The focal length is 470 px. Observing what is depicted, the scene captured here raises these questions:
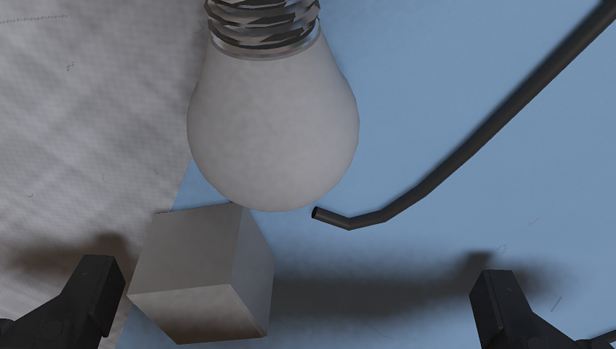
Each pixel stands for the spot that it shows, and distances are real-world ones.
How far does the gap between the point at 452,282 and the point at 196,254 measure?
0.270 ft

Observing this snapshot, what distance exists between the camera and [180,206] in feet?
0.42

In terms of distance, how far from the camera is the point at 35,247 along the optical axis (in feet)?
0.48

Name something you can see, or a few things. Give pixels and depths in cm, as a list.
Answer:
- bulb (271, 106): 6.9 cm
- block (205, 275): 11.1 cm

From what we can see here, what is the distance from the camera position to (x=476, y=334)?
176 millimetres

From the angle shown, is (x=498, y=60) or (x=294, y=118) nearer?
(x=294, y=118)

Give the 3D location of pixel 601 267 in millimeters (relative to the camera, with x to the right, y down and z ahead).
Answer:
(87, 28, 141)

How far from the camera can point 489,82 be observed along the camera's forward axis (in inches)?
3.78

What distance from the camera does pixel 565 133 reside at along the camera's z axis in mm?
105

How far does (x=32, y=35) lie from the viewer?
0.09 metres

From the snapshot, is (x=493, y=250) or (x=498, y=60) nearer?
(x=498, y=60)

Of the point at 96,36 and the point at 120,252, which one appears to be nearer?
the point at 96,36

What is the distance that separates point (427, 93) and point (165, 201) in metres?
0.07

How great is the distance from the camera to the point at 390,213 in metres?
0.12

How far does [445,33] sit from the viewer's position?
3.49 inches

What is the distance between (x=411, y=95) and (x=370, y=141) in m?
0.01

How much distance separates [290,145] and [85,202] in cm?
8.3

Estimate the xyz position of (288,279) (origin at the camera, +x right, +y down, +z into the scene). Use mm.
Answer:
(-6, 34, 153)
